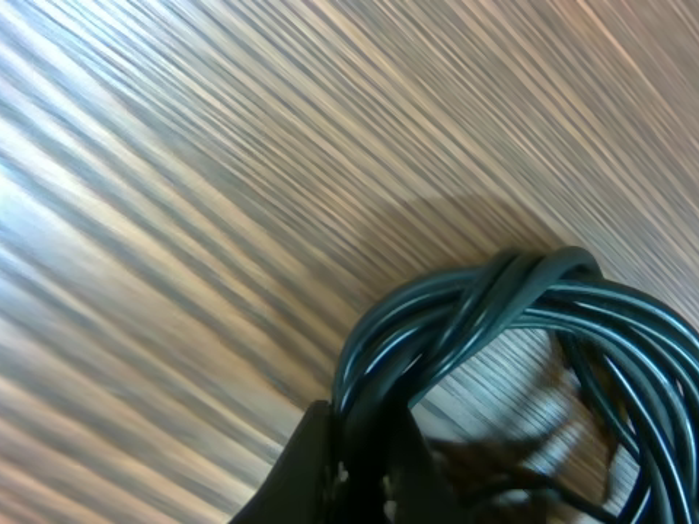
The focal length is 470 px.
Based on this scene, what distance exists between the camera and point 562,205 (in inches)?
3.94

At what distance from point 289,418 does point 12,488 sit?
5.7 centimetres

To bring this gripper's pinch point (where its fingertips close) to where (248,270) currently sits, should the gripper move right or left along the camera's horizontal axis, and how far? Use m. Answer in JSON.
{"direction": "left", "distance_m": 0.021}

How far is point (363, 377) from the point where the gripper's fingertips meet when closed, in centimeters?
1.2

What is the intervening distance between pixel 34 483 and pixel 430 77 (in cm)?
11.4

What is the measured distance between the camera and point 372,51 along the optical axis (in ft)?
0.288

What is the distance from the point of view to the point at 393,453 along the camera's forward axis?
72 millimetres

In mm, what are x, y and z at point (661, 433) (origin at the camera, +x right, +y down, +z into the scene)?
(71, 39, 105)

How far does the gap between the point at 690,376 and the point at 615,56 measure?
0.071 m

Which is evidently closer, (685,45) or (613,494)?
(685,45)

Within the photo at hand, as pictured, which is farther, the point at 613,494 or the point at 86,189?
the point at 613,494

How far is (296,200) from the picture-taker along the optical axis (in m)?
0.092

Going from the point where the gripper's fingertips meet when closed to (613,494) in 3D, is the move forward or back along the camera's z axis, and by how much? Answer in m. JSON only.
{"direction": "forward", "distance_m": 0.024}

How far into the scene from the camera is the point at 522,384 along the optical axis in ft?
0.354

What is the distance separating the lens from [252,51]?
85mm

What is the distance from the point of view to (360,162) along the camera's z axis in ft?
0.302

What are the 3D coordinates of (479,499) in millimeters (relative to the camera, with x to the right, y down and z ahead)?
(32, 58, 113)

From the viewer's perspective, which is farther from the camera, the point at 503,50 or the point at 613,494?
the point at 613,494

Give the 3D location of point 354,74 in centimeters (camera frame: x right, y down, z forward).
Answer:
(0.1, -3.5, 8.8)

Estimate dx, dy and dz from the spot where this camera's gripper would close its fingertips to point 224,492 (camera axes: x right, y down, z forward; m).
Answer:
(-0.029, 0.017, 0.009)

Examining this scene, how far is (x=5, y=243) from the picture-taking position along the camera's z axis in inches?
3.42

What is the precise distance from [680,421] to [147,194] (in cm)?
12.3

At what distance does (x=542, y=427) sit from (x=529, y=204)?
54mm

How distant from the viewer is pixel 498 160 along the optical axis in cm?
9.6
